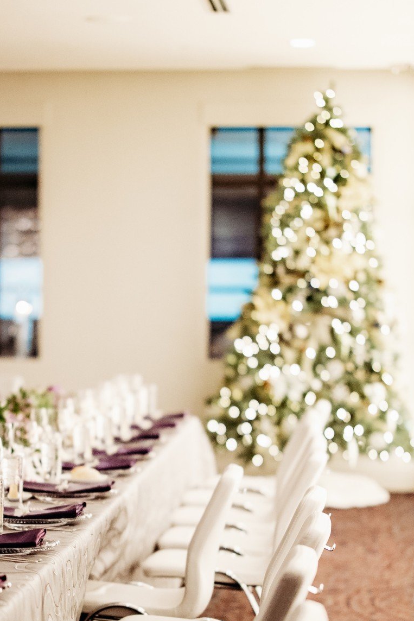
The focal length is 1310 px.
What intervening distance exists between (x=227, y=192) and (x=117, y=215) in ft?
3.25

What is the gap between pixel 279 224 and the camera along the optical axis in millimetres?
10436

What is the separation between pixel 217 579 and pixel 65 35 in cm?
608

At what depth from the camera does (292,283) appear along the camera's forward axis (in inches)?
410

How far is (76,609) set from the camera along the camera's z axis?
149 inches

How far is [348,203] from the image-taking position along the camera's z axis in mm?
10428

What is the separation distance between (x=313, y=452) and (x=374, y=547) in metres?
4.11

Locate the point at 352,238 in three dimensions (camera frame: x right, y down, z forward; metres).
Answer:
(1.13, -0.56, 10.42)

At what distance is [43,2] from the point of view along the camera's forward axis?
8831 millimetres

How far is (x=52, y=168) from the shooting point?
1161 centimetres

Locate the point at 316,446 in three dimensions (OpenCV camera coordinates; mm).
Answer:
(400, 499, 4832)

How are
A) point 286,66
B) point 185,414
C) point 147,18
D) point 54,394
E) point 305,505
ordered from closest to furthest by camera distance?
point 305,505 < point 54,394 < point 185,414 < point 147,18 < point 286,66

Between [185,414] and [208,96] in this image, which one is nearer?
[185,414]

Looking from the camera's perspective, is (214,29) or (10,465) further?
(214,29)

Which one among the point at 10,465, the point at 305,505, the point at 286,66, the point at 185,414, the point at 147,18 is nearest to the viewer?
the point at 305,505

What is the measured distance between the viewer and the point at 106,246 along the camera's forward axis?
11566 millimetres

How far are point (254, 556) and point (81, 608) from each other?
156cm

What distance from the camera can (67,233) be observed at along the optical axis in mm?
11574

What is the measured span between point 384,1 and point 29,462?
5.17 m

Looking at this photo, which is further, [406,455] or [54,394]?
[406,455]

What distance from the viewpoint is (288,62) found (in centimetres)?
1121

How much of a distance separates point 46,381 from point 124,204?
5.59ft

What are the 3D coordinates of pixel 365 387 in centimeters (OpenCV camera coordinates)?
(122, 60, 1027)
